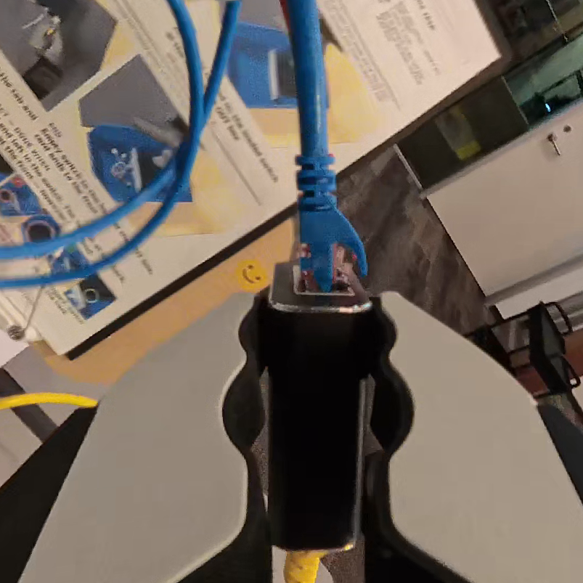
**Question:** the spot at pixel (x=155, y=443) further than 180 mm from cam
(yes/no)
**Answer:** no

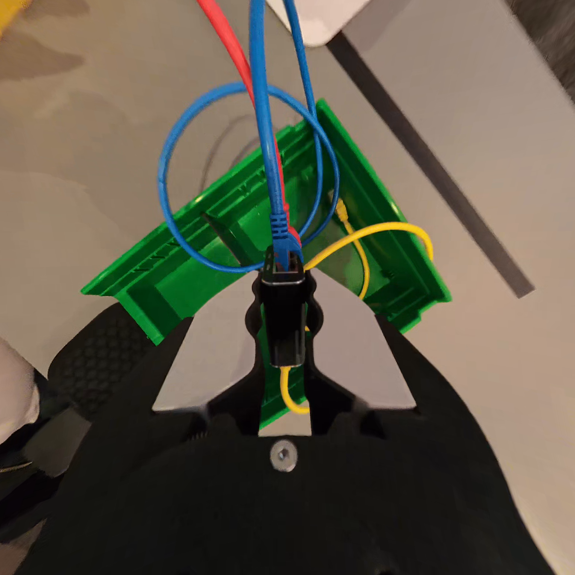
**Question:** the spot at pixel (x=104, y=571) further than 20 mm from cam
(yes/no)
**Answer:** yes

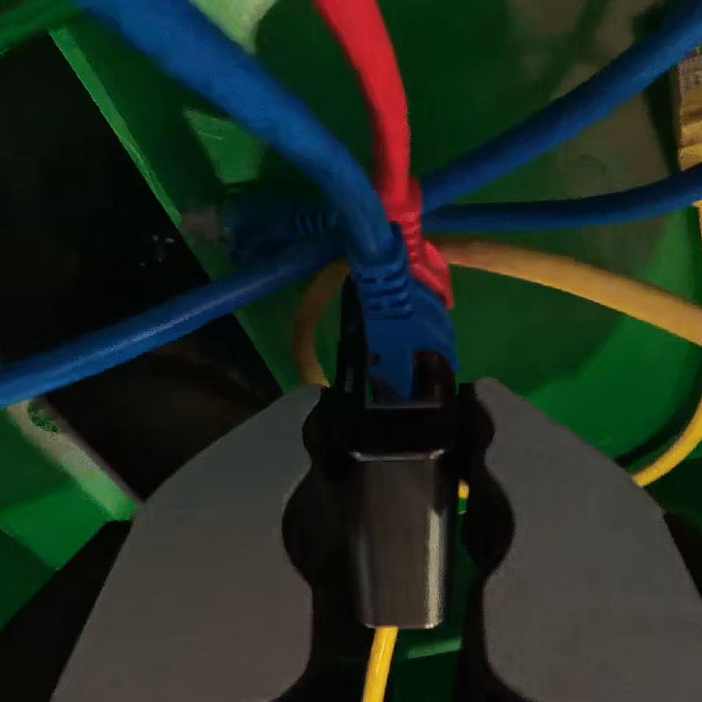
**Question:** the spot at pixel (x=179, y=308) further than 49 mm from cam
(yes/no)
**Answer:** yes

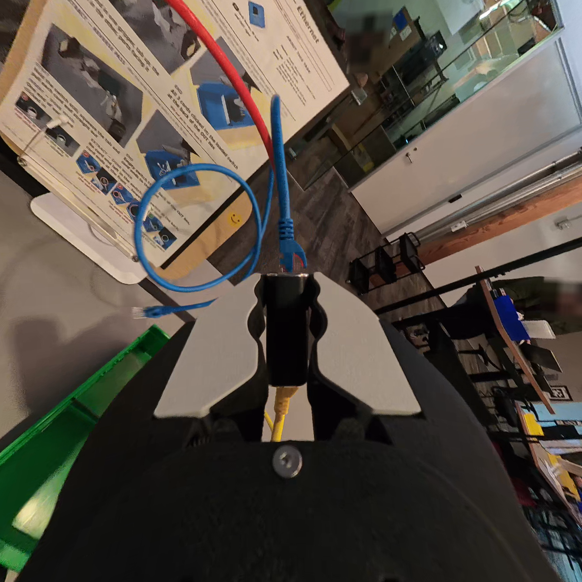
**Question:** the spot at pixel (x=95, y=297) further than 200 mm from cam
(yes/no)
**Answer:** yes

